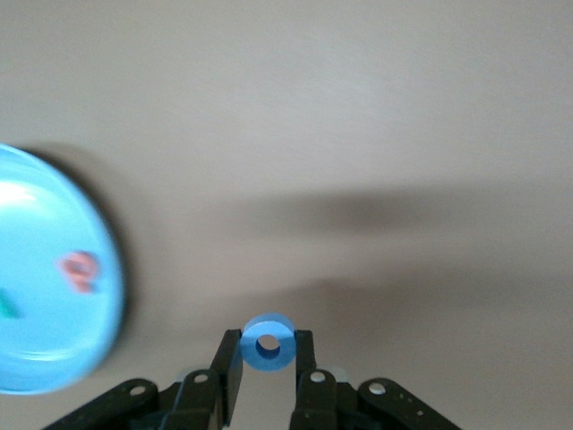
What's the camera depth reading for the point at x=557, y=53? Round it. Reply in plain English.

I'd say 21cm.

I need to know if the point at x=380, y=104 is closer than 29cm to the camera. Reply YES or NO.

YES

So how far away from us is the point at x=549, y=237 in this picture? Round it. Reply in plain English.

Maybe 23cm.

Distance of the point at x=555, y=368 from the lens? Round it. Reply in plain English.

It's roughly 24cm from the lens.

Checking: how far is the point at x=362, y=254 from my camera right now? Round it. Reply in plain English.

It's 24cm away.

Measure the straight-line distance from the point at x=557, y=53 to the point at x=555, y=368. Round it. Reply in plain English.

About 21cm.

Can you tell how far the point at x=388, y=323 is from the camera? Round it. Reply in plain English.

About 25cm.

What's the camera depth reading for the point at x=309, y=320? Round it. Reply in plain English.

26cm from the camera.

